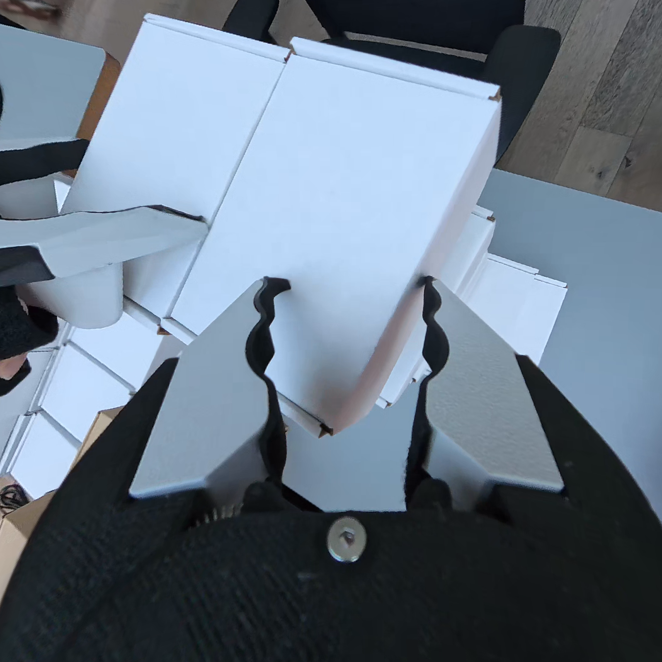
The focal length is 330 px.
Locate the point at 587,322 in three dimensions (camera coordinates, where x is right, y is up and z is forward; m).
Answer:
(0.337, 0.013, 0.414)

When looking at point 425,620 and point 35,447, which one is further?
point 35,447

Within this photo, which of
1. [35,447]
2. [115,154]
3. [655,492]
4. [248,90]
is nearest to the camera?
[248,90]

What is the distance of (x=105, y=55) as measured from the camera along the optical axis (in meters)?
0.70

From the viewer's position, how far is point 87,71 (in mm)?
713

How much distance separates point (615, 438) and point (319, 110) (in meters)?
0.50

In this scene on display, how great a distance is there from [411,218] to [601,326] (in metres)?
0.42

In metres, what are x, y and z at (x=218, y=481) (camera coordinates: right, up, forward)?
(-0.021, -0.028, 0.067)

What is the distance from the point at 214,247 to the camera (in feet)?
0.55

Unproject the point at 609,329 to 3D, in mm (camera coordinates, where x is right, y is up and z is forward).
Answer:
(359, 4, 405)

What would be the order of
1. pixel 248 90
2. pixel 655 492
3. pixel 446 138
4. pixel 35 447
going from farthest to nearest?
1. pixel 35 447
2. pixel 655 492
3. pixel 248 90
4. pixel 446 138

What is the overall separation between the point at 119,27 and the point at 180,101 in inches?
98.06

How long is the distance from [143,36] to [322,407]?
23.3 centimetres

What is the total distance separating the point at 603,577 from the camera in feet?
0.16

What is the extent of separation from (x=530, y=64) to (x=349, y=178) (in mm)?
544

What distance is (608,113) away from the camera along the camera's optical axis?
988 millimetres

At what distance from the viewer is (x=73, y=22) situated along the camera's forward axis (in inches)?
76.16

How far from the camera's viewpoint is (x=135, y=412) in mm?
80

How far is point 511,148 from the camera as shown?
1.09m

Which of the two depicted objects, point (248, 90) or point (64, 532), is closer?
point (64, 532)

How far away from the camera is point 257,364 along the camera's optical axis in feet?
0.33

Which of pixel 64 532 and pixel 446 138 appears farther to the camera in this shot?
pixel 446 138

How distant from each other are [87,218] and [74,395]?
0.47 metres
